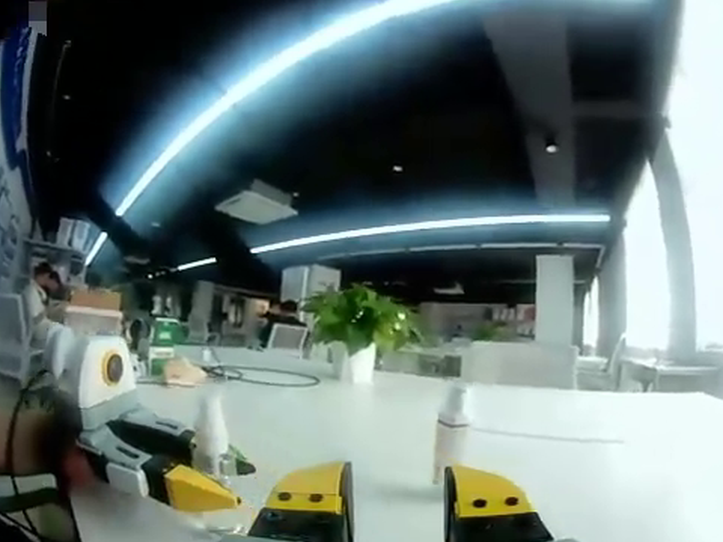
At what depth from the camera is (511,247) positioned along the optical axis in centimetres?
502.0

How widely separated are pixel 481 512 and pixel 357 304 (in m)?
0.914

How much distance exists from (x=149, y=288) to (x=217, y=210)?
244.4cm

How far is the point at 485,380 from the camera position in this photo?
1142 millimetres

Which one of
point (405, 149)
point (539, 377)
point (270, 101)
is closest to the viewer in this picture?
point (539, 377)

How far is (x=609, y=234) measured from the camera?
3743 millimetres

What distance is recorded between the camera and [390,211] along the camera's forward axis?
167.14 inches

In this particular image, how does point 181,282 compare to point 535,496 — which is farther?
point 181,282

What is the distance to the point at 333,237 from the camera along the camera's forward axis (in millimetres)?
4938

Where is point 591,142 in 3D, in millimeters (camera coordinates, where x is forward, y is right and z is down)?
(2248, 2041, -1305)

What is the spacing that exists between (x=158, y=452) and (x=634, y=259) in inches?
163.02

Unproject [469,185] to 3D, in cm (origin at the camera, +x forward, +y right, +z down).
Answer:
(342.0, 118.6, -99.7)

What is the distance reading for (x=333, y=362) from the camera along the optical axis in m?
1.045

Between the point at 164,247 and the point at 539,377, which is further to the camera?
the point at 164,247

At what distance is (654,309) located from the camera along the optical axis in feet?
6.608

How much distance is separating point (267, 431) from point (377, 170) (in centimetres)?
329.7

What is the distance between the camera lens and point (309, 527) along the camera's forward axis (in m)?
0.054

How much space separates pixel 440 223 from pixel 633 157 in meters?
2.607

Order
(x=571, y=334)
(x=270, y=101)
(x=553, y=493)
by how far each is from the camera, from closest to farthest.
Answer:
(x=553, y=493) < (x=270, y=101) < (x=571, y=334)

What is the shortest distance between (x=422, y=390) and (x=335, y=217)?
12.720ft

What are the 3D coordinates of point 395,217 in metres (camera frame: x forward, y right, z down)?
(4.387, 0.455, -0.744)

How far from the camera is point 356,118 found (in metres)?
2.655

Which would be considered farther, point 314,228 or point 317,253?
point 317,253
